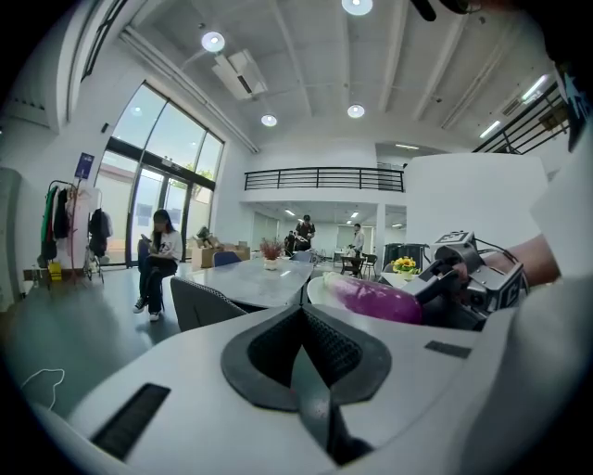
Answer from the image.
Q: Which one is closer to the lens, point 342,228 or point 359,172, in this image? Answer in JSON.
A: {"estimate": "point 359,172"}
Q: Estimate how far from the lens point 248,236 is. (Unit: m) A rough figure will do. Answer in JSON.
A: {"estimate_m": 6.1}
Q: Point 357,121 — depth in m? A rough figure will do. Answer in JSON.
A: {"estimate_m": 4.4}
